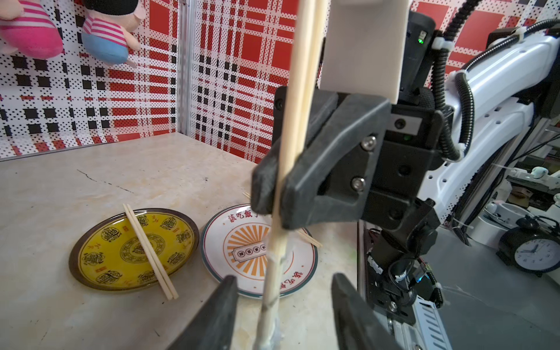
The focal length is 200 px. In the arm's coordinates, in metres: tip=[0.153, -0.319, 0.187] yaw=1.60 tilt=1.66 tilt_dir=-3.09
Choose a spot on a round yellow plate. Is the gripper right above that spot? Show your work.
Round yellow plate: at (109, 264)
Spot straight below the gripper: (283, 284)
Gap right in the image ≈ -0.197 m
Gap up in the image ≈ 0.132 m
Image right, in the arm's axes = (cos(yaw), sin(yaw)) = (cos(1.60), sin(1.60)) = (-0.029, 1.000)
Image up, in the arm's axes = (-sin(yaw), cos(yaw)) = (-1.000, -0.029)
Move = gap right · image right + gap up · image up = -0.197 · (-0.029, 1.000) + 0.132 · (-1.000, -0.029) = (-0.126, -0.201) m
Goal = tip + move = (0.153, -0.319) + (-0.126, -0.201) = (0.027, -0.520) m
Length of the move = √((-0.126)² + (-0.201)²) = 0.237 m
Lined up (within 0.02 m)? 0.237 ≥ 0.02, so no
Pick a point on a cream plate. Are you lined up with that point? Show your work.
Cream plate: at (234, 248)
Spot straight below the gripper: (283, 284)
Gap right in the image ≈ -0.044 m
Gap up in the image ≈ 0.195 m
Image right, in the arm's axes = (cos(yaw), sin(yaw)) = (cos(1.60), sin(1.60)) = (-0.029, 1.000)
Image up, in the arm's axes = (-sin(yaw), cos(yaw)) = (-1.000, -0.029)
Move = gap right · image right + gap up · image up = -0.044 · (-0.029, 1.000) + 0.195 · (-1.000, -0.029) = (-0.194, -0.050) m
Goal = tip + move = (0.153, -0.319) + (-0.194, -0.050) = (-0.041, -0.369) m
Length of the move = √((-0.194)² + (-0.050)²) = 0.200 m
Lined up (within 0.02 m)? 0.200 ≥ 0.02, so no
